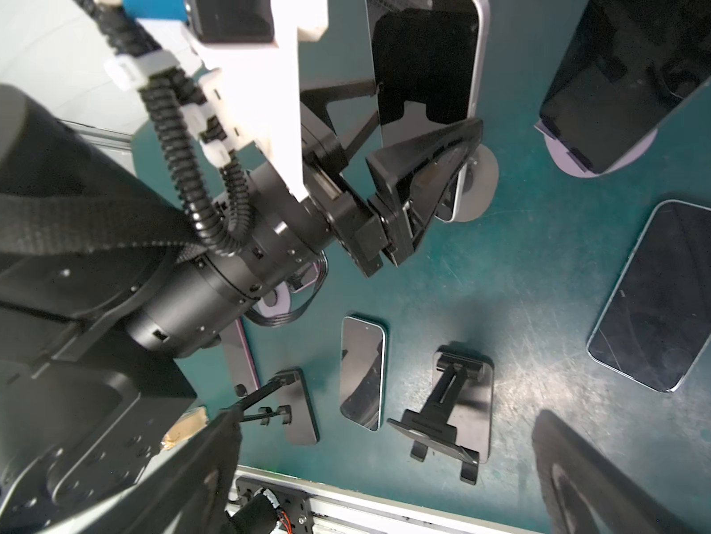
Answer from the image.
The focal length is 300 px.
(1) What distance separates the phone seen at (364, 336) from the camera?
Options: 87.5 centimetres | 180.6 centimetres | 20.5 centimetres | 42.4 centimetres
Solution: 42.4 centimetres
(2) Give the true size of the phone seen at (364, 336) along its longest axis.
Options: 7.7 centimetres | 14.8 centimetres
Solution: 14.8 centimetres
